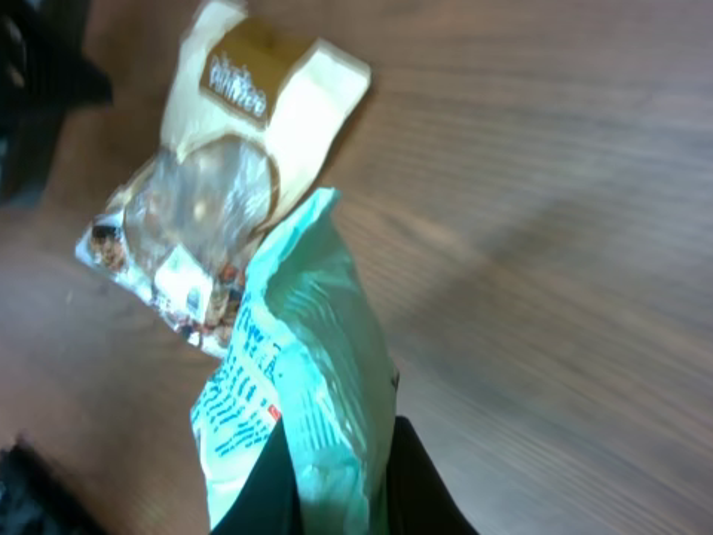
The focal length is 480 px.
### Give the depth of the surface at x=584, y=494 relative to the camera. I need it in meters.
Approximately 0.255 m

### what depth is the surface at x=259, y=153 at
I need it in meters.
Approximately 0.309 m

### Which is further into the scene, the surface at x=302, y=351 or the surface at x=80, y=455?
The surface at x=80, y=455

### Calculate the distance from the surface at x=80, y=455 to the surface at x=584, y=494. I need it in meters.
Approximately 0.430 m

